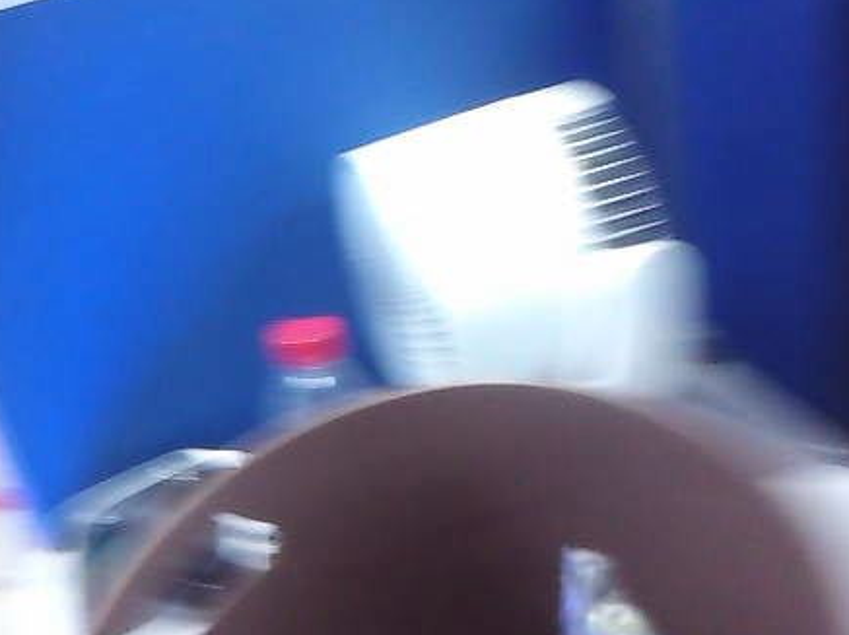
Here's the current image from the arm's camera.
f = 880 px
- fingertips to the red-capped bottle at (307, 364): 45 centimeters
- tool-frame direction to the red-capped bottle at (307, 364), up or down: down
